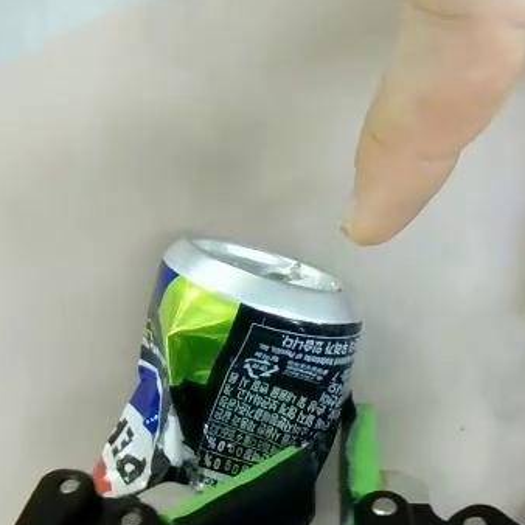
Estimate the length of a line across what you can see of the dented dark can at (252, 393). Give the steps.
Physical size ~ 5.1 cm
Edges: (141, 358), (339, 421)
Apparent size = sqrt((339 - 141)**2 + (421 - 358)**2) = 208 px
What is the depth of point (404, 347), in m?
0.173
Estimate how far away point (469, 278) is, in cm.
17.0
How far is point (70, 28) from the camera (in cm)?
15.5
